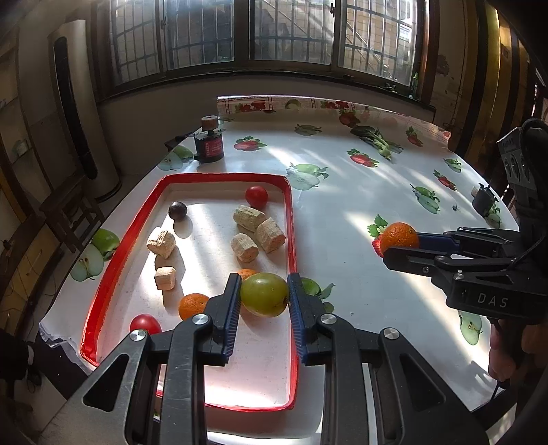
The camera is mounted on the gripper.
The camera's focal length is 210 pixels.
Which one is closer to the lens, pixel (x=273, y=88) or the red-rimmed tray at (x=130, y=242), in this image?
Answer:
the red-rimmed tray at (x=130, y=242)
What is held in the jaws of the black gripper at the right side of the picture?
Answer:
A round orange fruit
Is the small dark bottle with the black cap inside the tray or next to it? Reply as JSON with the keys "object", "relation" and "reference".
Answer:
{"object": "small dark bottle", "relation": "next to", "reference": "tray"}
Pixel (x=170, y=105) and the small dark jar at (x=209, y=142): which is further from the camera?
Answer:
pixel (x=170, y=105)
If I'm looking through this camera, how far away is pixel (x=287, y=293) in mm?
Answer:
approximately 110 mm
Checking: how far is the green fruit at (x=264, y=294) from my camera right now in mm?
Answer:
approximately 106 mm
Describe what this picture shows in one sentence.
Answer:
A black gripper holds a round green fruit over a red-rimmed white tray of small objects on a table with a fruit-patterned cloth, while another black gripper at the right holds an orange fruit.
